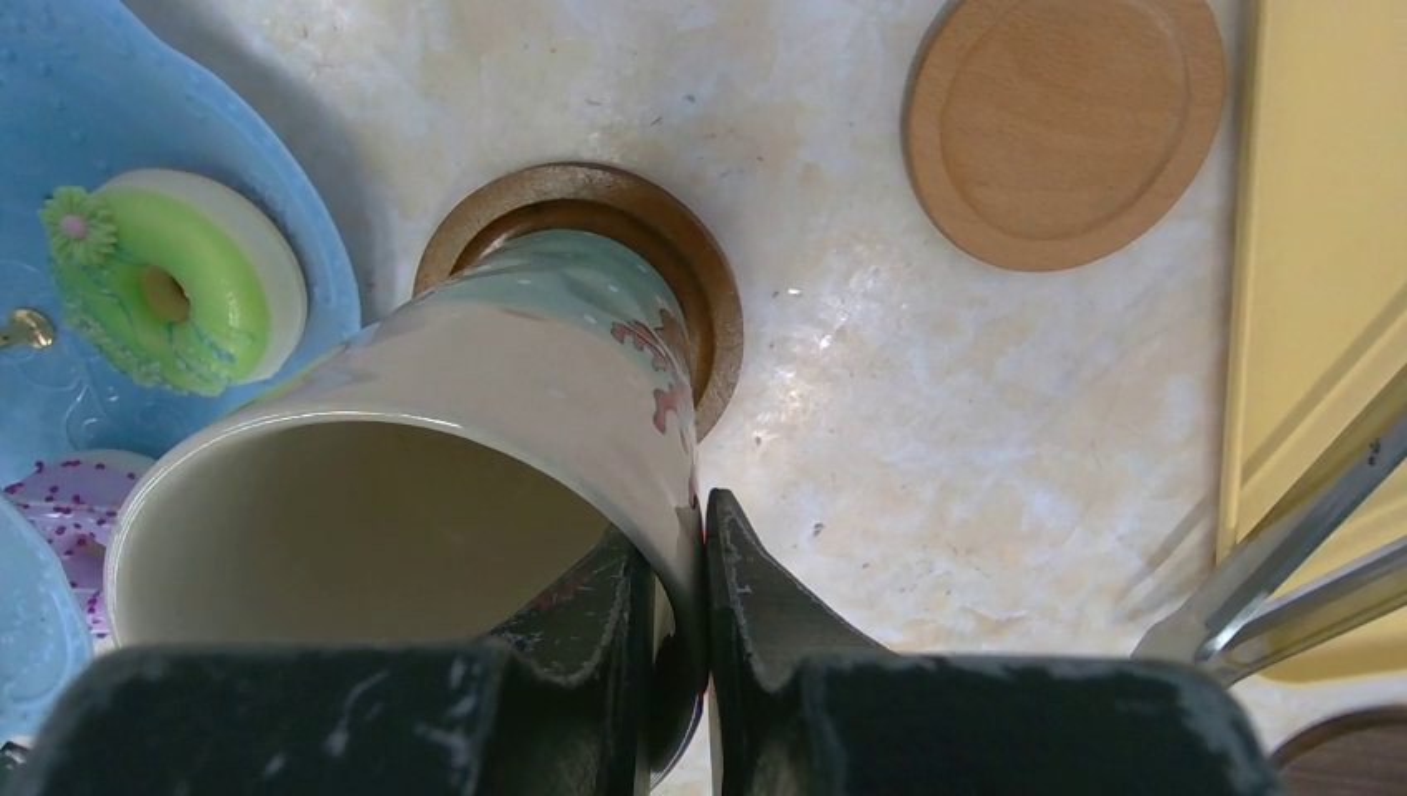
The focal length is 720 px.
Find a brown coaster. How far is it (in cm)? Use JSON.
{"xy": [1067, 90], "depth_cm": 20.5}
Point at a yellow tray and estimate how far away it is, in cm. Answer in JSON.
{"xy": [1321, 236], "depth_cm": 22.1}
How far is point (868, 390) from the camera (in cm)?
25.1
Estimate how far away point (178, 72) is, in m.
0.201
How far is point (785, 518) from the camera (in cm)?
27.3
